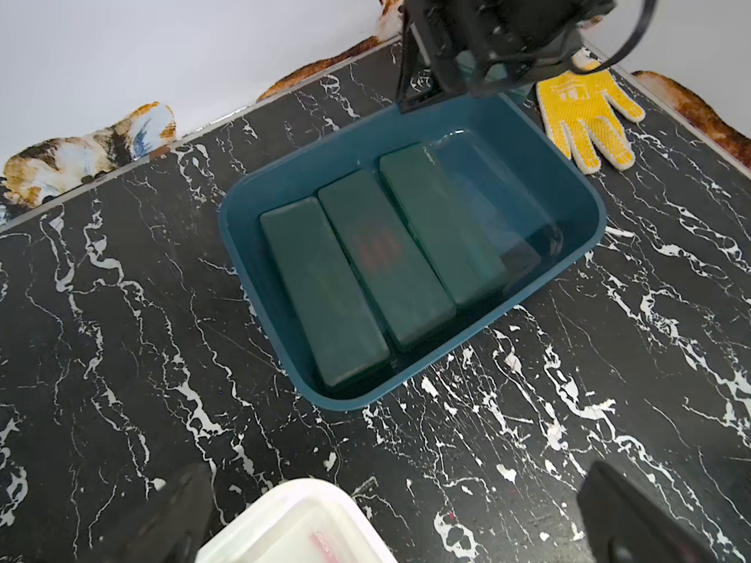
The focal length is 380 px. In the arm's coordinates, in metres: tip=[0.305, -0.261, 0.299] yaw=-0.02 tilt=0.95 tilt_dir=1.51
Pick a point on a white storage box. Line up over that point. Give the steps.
White storage box: pixel (302, 493)
Going straight down, the gripper lands at: (382, 481)
Offset right in the picture: about -0.060 m
Offset up in the picture: about -0.007 m
Picture right, in the arm's axes = (cos(yaw), sin(yaw)) = (cos(-0.02), sin(-0.02)) = (1.000, -0.020)
Picture up, in the arm's axes = (-sin(yaw), cos(yaw)) = (0.020, 1.000)
Move = offset right * picture right + offset up * picture up = -0.060 * (1.000, -0.020) + (-0.007) * (0.020, 1.000) = (-0.060, -0.006) m
New position = tip + move = (0.305, -0.261) + (-0.060, -0.006) = (0.245, -0.267) m
Length of the move = sqrt((-0.060)^2 + (-0.006)^2) = 0.060 m
Lined up already (within 0.02 m)? 0.060 >= 0.02, so no
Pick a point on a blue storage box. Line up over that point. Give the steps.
Blue storage box: pixel (461, 337)
Going straight down, the gripper lands at: (382, 481)
Offset right in the picture: about 0.065 m
Offset up in the picture: about 0.103 m
Picture right, in the arm's axes = (cos(yaw), sin(yaw)) = (cos(-0.02), sin(-0.02)) = (1.000, -0.020)
Picture up, in the arm's axes = (-sin(yaw), cos(yaw)) = (0.020, 1.000)
Move = offset right * picture right + offset up * picture up = 0.065 * (1.000, -0.020) + 0.103 * (0.020, 1.000) = (0.067, 0.102) m
New position = tip + move = (0.305, -0.261) + (0.067, 0.102) = (0.372, -0.159) m
Length of the move = sqrt(0.067^2 + 0.102^2) = 0.122 m
Lined up already (within 0.02 m)? 0.122 >= 0.02, so no
